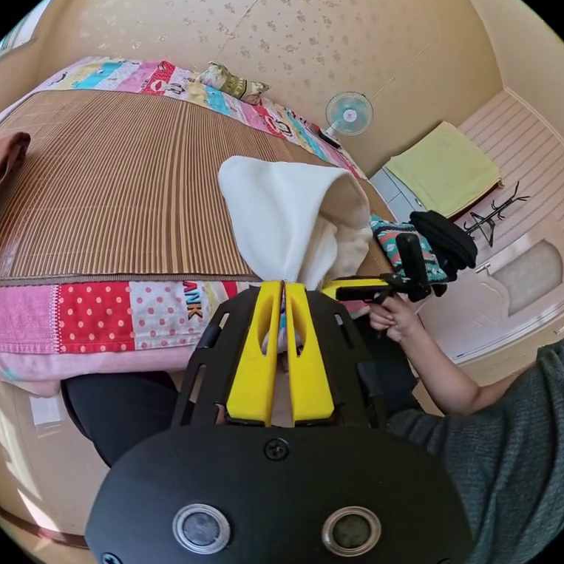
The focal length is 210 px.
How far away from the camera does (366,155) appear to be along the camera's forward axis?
230.4cm

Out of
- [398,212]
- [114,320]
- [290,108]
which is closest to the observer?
[114,320]

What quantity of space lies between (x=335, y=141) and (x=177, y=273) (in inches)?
80.15

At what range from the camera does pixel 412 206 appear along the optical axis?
2186mm

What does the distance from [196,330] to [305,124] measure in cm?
207.9

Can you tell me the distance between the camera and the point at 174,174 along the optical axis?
1.720 ft

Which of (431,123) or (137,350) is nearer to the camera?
(137,350)

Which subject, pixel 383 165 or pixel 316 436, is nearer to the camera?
pixel 316 436

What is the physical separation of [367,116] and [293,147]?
1048mm

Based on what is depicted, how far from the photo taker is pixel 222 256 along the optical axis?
485 millimetres

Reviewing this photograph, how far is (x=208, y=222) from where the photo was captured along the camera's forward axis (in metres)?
0.51

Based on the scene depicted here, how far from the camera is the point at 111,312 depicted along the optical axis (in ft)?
0.99

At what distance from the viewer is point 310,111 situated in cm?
169.3

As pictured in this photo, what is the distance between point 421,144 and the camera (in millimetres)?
2047

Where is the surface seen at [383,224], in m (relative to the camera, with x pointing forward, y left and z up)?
(1.087, -0.576, 0.331)

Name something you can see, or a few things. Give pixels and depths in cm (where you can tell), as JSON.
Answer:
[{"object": "coat rack", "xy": [494, 216]}, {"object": "woven reed mat", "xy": [120, 199], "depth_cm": 39.9}, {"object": "patterned knit", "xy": [388, 242], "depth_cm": 104.4}, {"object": "small fan", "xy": [347, 114], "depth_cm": 147.7}, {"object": "patchwork sheet", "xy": [91, 317]}, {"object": "patterned wallpaper", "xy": [283, 22]}]

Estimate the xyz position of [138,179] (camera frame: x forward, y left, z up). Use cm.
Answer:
(44.9, 38.7, 27.5)

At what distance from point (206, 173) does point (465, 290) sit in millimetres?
3113
